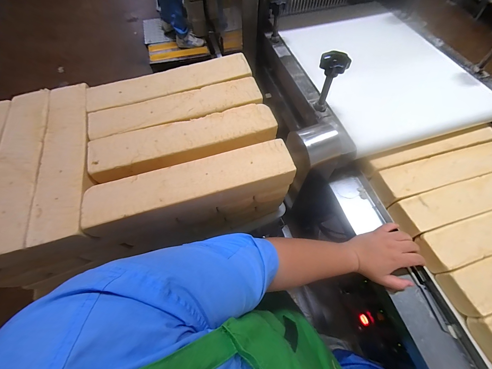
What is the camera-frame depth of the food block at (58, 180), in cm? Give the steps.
Opposite edges: (60, 88), (56, 252)
Physical size across the line of sight: about 31.4 cm
Apparent size = sqrt((60 - 56)^2 + (252 - 88)^2) = 164 px
Focal length: about 220 px
Distance from the camera = focal length * physical size / apparent size = 220 * 31.4 / 164 = 42.1 cm
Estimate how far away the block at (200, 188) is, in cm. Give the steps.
Opposite edges: (81, 222), (295, 168)
Physical size across the line of sight: about 40.1 cm
Apparent size = sqrt((295 - 81)^2 + (222 - 168)^2) = 221 px
Distance from the camera = focal length * physical size / apparent size = 220 * 40.1 / 221 = 39.9 cm
